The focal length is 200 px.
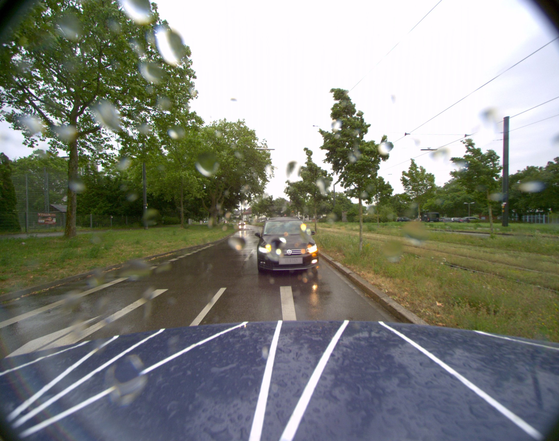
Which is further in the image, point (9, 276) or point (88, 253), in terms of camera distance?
point (88, 253)

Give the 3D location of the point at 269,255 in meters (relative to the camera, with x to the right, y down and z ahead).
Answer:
(-0.28, 0.86, 5.18)

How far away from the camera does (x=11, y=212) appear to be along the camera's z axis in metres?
13.7

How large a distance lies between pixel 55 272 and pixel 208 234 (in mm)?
14156

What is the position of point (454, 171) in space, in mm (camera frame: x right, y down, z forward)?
(11838, -3467, 13335)

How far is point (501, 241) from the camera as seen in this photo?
10.3 meters

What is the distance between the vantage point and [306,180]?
13952 millimetres

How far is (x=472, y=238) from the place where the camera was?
12325 millimetres

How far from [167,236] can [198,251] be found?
17.0ft

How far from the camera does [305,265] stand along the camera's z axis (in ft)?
16.6

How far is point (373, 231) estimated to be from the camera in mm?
20593

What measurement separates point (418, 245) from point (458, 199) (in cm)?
5454

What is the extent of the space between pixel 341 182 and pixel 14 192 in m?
22.3

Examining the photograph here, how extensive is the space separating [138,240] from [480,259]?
56.1 feet

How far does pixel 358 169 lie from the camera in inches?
261

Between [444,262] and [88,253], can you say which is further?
[88,253]

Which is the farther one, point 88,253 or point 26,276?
point 88,253

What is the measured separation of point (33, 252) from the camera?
7.66m

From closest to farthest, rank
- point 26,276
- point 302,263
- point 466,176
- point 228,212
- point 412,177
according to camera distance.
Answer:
point 302,263, point 26,276, point 466,176, point 412,177, point 228,212

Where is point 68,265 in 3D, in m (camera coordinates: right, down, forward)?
(-7.06, 1.44, 6.55)

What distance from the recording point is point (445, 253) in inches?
339

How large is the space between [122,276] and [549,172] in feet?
157

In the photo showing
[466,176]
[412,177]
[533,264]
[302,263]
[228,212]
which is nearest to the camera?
[302,263]
